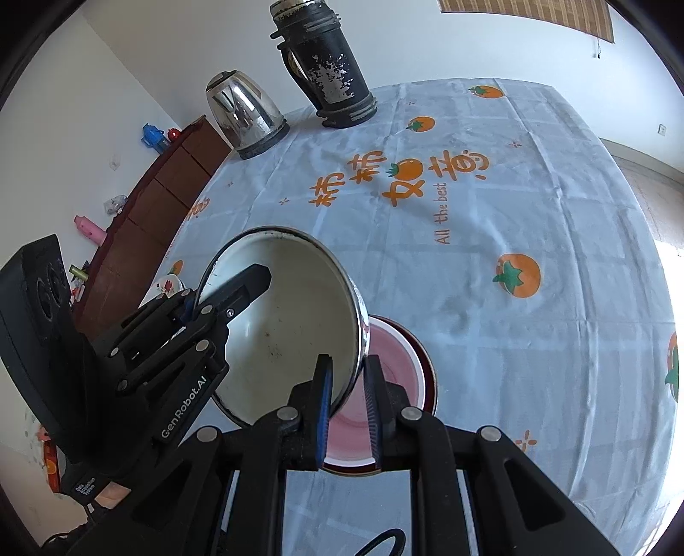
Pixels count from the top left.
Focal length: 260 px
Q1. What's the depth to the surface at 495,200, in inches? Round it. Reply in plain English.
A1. In this image, the depth of the surface at 495,200 is roughly 11 in.

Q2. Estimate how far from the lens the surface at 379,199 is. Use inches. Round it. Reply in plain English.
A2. Measured from the camera, the surface at 379,199 is 14 in away.

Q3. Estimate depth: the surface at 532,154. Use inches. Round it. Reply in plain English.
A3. Along the camera's viewing axis, the surface at 532,154 is 11 in out.

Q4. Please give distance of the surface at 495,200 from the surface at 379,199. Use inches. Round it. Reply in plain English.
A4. The distance of the surface at 495,200 from the surface at 379,199 is about 6 in.

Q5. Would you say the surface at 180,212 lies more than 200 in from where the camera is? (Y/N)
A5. N

